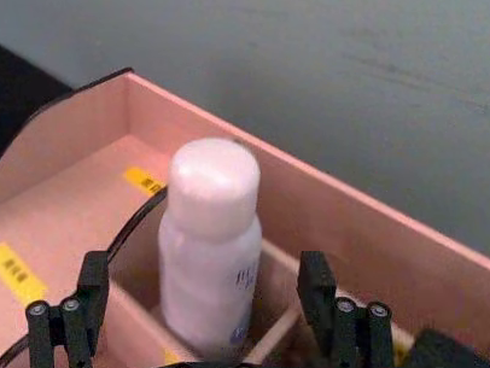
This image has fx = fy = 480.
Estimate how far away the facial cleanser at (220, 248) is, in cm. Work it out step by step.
Actual span ≈ 4.3 cm
Opposite edges: (158, 248), (261, 248)
Span in the image = 261 - 158 = 103 px
Distance from the camera = focal length · actual span / span in the image = 480 · 4.3 / 103 = 20.0 cm
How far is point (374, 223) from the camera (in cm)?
24.2
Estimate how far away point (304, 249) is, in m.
0.29
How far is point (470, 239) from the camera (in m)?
0.32
